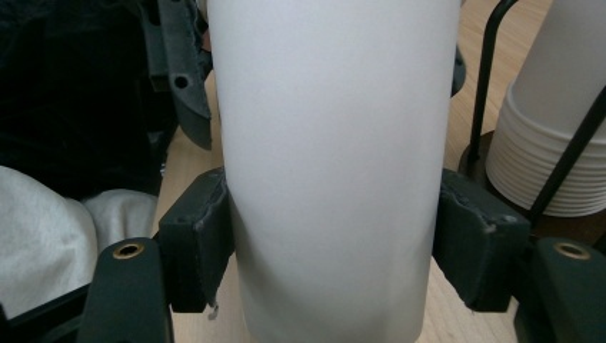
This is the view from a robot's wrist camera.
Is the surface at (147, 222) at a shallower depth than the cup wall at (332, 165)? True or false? False
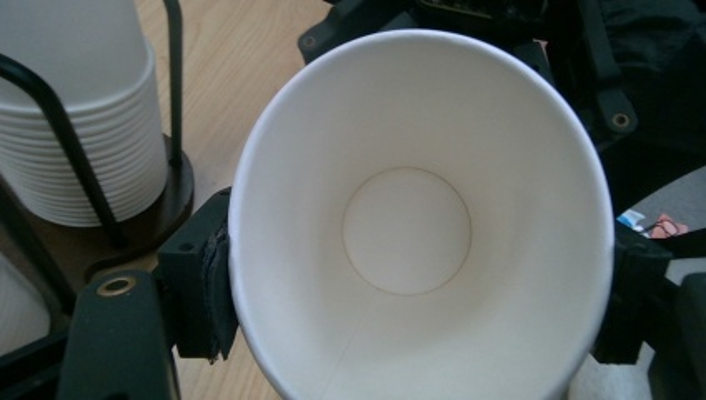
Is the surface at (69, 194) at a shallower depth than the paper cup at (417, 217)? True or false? False
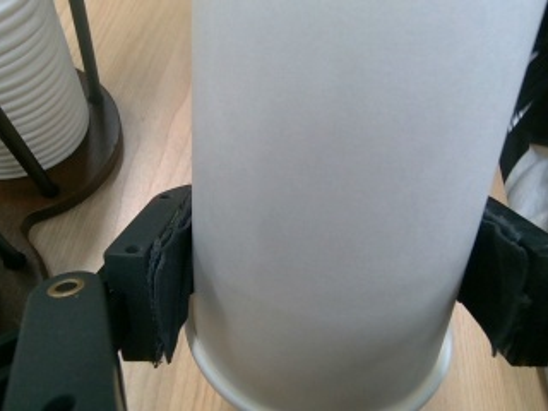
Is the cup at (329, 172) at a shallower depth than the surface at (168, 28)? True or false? True
